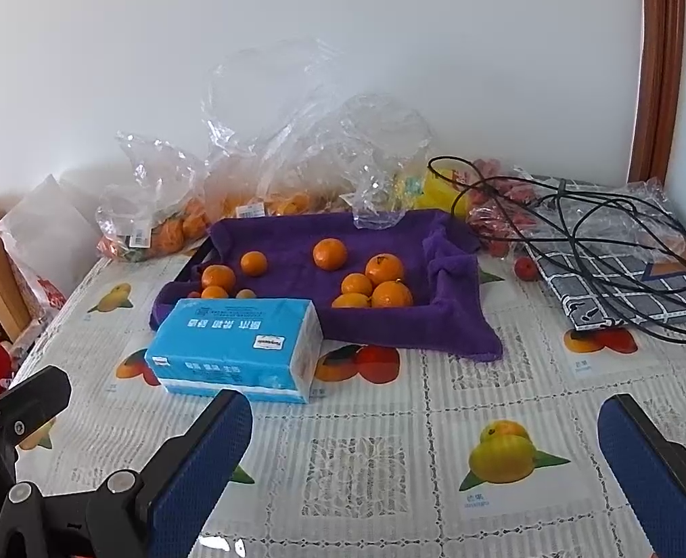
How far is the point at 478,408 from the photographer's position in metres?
0.325

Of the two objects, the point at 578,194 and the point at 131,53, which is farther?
the point at 131,53

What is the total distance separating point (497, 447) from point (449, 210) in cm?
34.8

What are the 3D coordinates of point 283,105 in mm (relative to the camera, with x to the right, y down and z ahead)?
(-84, -222, 507)

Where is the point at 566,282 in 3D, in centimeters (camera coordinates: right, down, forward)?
(24.0, 0.4, 40.6)

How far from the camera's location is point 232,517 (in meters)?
0.272

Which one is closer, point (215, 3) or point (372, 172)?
point (372, 172)

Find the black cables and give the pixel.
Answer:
(607,236)

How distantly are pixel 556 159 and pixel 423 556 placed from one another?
24.98 inches

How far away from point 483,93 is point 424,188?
18.7cm

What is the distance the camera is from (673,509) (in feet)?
0.177

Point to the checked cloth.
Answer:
[634,284]

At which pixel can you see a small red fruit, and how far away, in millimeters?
(524, 268), 447 millimeters

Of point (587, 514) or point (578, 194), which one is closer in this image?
point (587, 514)

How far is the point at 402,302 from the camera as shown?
0.404m

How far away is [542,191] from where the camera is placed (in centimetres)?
54.1

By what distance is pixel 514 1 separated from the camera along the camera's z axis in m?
0.484

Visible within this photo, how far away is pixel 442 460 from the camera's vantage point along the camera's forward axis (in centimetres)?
29.1

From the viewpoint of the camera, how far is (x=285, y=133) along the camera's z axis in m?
0.519

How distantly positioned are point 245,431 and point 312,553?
0.633ft
